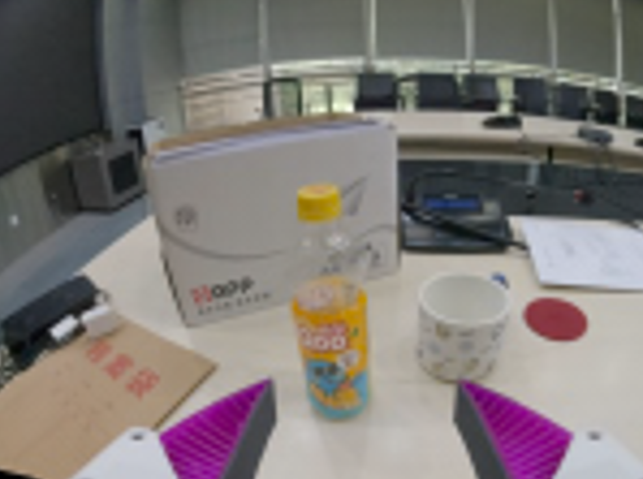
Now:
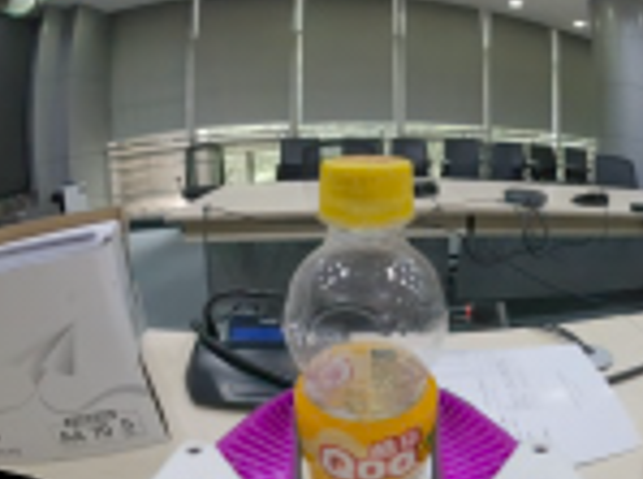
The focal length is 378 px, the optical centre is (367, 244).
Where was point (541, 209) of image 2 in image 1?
[609, 146]
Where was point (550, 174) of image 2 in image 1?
[612, 119]
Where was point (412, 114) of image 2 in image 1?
[481, 53]
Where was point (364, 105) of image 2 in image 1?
[436, 43]
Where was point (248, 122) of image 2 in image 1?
[322, 58]
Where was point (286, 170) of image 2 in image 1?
[364, 101]
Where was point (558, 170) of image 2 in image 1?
[621, 115]
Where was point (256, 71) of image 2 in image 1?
[329, 9]
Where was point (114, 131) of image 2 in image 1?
[187, 69]
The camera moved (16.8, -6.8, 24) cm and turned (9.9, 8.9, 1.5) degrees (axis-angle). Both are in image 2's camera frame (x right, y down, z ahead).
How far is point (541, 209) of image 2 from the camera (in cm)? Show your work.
Match in image 1: (609, 146)
Lens distortion: too large to triangulate
Estimated depth: about 151.9 cm
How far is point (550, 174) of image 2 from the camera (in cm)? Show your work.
Match in image 1: (612, 119)
Lens distortion: too large to triangulate
Estimated depth: about 533.3 cm
